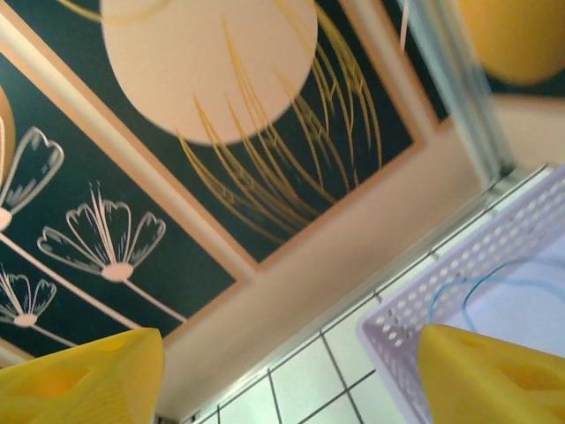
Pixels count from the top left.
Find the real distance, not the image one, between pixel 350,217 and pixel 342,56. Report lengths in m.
0.234
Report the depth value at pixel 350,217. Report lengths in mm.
549
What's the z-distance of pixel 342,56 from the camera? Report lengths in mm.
460
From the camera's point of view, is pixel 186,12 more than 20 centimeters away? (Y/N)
Y
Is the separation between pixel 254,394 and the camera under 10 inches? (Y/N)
N
